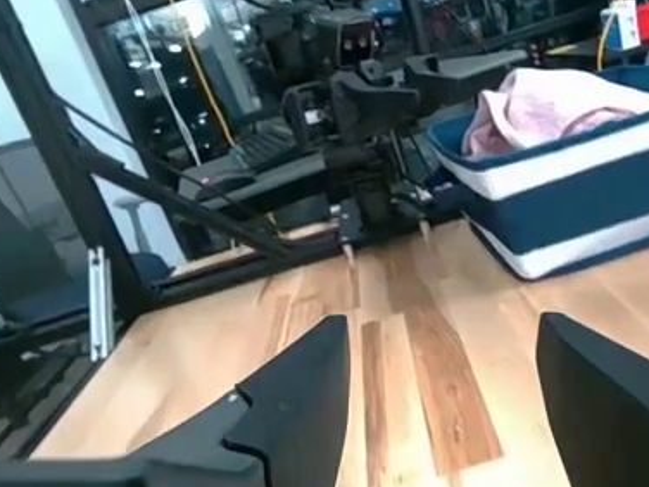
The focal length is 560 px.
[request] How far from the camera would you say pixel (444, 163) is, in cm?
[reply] 59.9 centimetres
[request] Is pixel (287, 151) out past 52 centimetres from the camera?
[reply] yes
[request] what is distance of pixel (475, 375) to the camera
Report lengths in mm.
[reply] 414 millimetres
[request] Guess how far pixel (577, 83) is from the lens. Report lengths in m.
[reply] 0.522 metres
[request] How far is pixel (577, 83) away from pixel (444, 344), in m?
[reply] 0.290 metres
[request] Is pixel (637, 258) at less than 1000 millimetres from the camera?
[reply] yes
